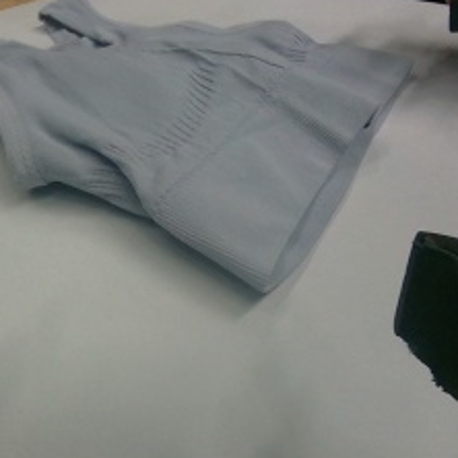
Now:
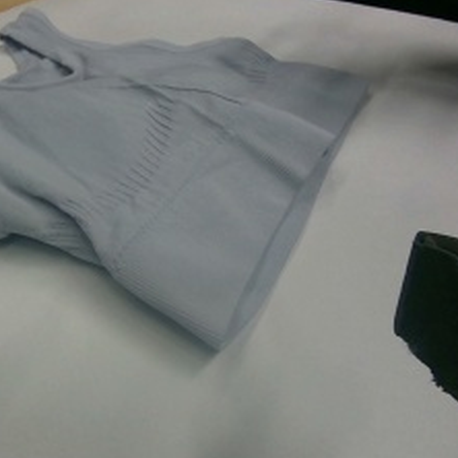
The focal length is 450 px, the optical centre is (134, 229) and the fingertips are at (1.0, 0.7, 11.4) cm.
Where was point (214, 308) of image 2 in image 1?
[259, 254]
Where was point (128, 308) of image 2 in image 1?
[169, 255]
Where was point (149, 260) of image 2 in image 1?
[192, 204]
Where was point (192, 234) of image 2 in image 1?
[235, 185]
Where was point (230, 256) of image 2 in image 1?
[273, 209]
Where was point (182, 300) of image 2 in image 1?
[226, 242]
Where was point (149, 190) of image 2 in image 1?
[191, 144]
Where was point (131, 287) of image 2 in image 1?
[173, 229]
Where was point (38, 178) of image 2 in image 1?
[80, 127]
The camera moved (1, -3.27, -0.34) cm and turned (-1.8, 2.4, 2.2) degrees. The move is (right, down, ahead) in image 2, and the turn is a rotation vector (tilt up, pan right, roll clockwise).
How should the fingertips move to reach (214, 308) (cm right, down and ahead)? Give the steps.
In image 1: (259, 254)
Lens distortion: small
Without the rotation = (259, 254) rotated by (1.8, -2.4, -2.2) degrees = (239, 235)
Parallax in y = 235 - 308 = -73 px
Pixels from centre = 235 - 229 = 6 px
Depth = (focal length * move down - pixels from centre * move ahead) / parallax = (450 * (-3.27) - 6 * (-0.34)) / (-73) = (-1471.5 - (-2.04)) / (-73) = -1469.46 / (-73) = 20.1 cm
Right of the camera = (x - centre x) * depth / focal length = (214 - 134) * 20.1 / 450 = 3.6 cm
Down from the camera = (y - centre y) * depth / focal length = (308 - 229) * 20.1 / 450 = 3.5 cm
From the fingertips = (right, down, depth) - fingertips = (3.6, 3.5, 20.1) - (1.0, 0.7, 11.4) = (2.6, 2.8, 8.7) cm
Between the fingers? no
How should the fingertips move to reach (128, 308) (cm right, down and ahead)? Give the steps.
In image 1: (169, 255)
Lens distortion: small
Without the rotation = (169, 255) rotated by (1.8, -2.4, -2.2) degrees = (151, 240)
Parallax in y = 240 - 308 = -68 px
Pixels from centre = 240 - 229 = 11 px
Depth = (focal length * move down - pixels from centre * move ahead) / parallax = (450 * (-3.27) - 11 * (-0.34)) / (-68) = (-1471.5 - (-3.74)) / (-68) = -1467.76 / (-68) = 21.6 cm
Right of the camera = (x - centre x) * depth / focal length = (128 - 134) * 21.6 / 450 = -0.3 cm
Down from the camera = (y - centre y) * depth / focal length = (308 - 229) * 21.6 / 450 = 3.8 cm
From the fingertips = (right, down, depth) - fingertips = (-0.3, 3.8, 21.6) - (1.0, 0.7, 11.4) = (-1.3, 3.1, 10.2) cm
Between the fingers? no
